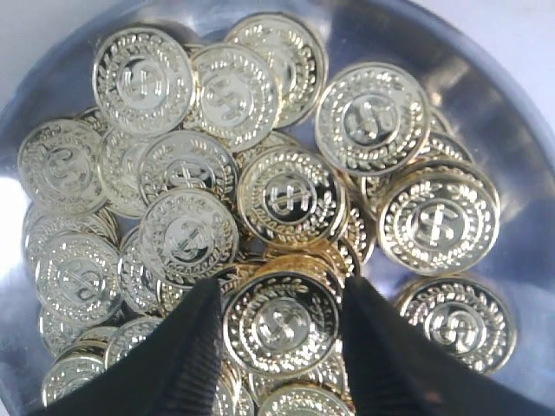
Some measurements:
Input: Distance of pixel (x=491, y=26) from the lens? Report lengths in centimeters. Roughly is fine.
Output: 13 cm
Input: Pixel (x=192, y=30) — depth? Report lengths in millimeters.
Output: 135 mm
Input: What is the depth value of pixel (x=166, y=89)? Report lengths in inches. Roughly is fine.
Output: 5 in
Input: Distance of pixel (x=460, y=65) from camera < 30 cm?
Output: yes
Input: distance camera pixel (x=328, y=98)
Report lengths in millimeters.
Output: 133 mm
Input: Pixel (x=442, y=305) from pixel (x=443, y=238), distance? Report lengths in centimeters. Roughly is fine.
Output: 2 cm
